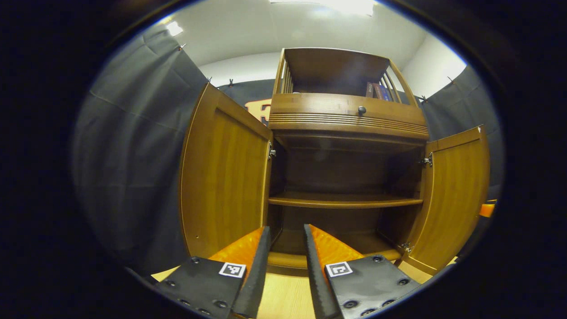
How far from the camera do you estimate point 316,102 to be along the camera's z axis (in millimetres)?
417

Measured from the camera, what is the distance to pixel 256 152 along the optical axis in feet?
1.126

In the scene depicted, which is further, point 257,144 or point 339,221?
point 339,221

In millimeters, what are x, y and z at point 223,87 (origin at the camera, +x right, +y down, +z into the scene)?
(-583, -804, 1163)

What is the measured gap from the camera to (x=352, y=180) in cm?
69.5

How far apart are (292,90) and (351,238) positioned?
105.0 cm

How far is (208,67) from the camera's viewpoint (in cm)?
149.6

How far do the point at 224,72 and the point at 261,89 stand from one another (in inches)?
35.10

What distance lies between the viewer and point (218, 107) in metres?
0.199

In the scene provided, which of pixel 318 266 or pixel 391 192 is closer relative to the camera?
pixel 318 266

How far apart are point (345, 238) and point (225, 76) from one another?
2.132 m

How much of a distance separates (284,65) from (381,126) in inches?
22.32

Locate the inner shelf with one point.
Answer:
(345,202)

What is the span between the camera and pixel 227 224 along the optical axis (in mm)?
227

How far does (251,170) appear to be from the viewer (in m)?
0.324

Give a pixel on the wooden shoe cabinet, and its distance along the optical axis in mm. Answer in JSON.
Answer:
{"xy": [347, 118], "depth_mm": 386}

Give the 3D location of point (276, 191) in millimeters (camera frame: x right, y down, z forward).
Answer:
(-29, 150, 579)

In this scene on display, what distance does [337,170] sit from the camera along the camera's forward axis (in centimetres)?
71.0

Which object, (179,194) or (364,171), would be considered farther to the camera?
(364,171)
